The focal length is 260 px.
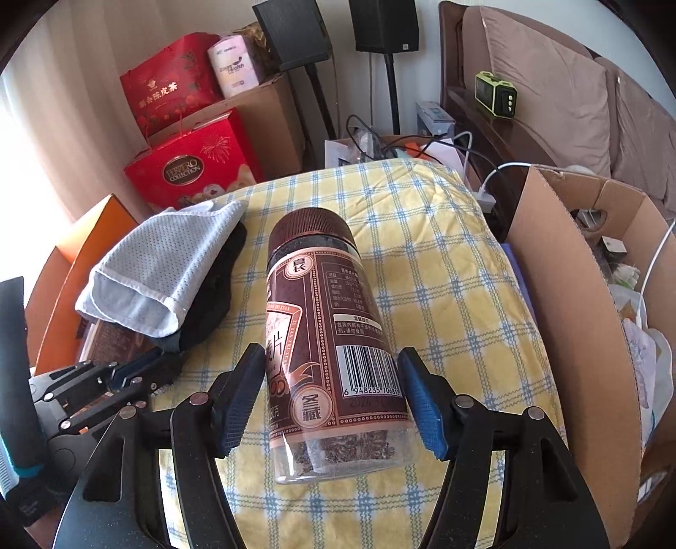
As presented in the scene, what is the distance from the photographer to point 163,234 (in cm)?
21.4

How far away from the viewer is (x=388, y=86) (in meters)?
0.69

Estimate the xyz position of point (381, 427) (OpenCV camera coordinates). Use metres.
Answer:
(0.017, 0.051, 0.079)

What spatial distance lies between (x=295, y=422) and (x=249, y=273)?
17.0 cm

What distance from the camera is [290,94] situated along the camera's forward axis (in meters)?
0.60

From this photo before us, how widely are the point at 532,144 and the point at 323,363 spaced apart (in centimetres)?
52.7

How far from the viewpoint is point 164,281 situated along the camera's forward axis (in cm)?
18.8

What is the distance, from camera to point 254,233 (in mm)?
261

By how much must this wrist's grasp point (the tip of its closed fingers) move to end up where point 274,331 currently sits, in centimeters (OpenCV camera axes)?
(-2.7, -1.4, -1.7)

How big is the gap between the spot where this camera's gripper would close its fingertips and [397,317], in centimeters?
6.7

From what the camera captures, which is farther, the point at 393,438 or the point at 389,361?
the point at 389,361

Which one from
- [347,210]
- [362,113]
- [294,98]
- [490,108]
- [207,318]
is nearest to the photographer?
[207,318]

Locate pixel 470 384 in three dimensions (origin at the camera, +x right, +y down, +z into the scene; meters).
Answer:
(0.088, 0.067, 0.139)

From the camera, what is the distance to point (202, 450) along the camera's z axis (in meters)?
0.05

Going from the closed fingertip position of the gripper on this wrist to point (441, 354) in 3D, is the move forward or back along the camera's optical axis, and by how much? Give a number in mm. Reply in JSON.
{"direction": "forward", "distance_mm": 27}

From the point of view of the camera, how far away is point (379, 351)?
4.02 inches

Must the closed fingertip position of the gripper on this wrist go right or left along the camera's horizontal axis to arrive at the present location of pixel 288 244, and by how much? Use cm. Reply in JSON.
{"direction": "left", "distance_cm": 2.6}

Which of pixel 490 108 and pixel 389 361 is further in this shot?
pixel 490 108

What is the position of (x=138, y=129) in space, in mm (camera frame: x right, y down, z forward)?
(-492, -384, 437)

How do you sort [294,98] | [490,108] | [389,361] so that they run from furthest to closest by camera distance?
[294,98]
[490,108]
[389,361]

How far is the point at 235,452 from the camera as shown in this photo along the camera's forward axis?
138mm

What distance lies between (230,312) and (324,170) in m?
0.21

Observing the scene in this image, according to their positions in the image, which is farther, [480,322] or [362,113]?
[362,113]

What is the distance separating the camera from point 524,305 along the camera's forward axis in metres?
0.17

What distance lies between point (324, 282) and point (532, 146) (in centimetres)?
49.1

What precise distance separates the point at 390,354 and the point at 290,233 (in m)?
0.09

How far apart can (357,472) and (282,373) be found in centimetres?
4.9
